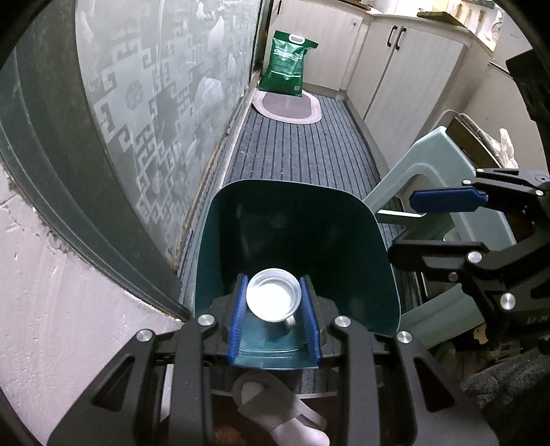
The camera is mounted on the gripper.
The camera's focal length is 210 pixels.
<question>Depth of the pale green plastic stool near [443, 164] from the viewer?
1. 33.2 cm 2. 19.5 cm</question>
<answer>2</answer>
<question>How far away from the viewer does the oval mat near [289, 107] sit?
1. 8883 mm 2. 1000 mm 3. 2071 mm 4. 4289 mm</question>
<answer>2</answer>
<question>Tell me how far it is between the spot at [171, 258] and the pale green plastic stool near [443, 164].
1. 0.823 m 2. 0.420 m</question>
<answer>2</answer>
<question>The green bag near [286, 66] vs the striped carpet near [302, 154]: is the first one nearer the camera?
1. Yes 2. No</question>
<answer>2</answer>
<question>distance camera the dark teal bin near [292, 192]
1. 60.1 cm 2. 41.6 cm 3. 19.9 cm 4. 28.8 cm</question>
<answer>4</answer>
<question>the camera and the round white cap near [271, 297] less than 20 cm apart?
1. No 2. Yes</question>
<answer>2</answer>
